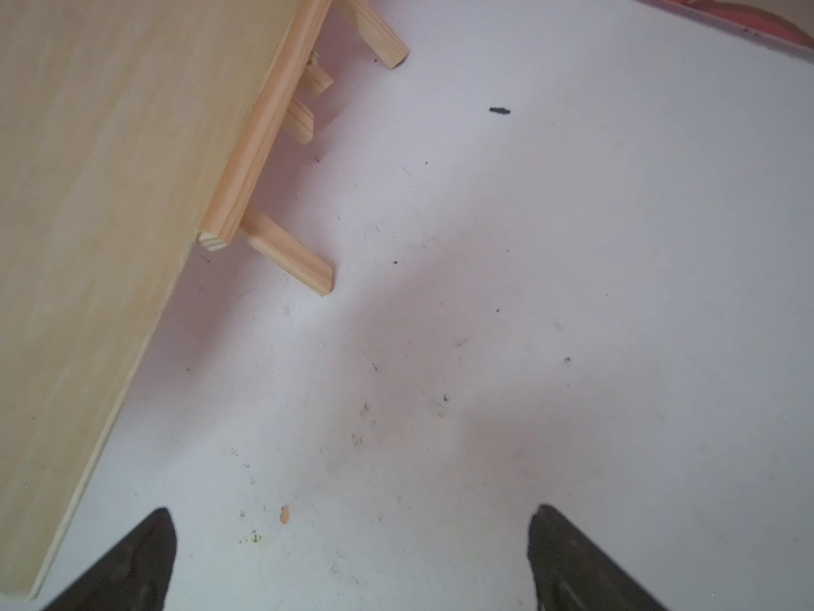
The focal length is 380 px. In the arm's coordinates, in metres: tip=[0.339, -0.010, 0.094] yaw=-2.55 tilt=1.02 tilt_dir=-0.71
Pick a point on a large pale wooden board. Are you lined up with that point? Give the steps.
Large pale wooden board: at (43, 102)
Spot straight below the gripper: (438, 532)
Offset right in the picture ≈ -0.099 m
Offset up in the picture ≈ 0.129 m
Picture right, in the arm's axes = (cos(yaw), sin(yaw)) = (cos(-2.55), sin(-2.55)) = (-0.830, -0.558)
Picture up, in the arm's axes = (-sin(yaw), cos(yaw)) = (0.558, -0.830)
Move = offset right · picture right + offset up · picture up = -0.099 · (-0.830, -0.558) + 0.129 · (0.558, -0.830) = (0.154, -0.052) m
Goal = tip + move = (0.339, -0.010) + (0.154, -0.052) = (0.493, -0.062) m
Distance to move = √(0.154² + (-0.052)²) = 0.163 m
Lined up (within 0.02 m)? 0.163 ≥ 0.02, so no
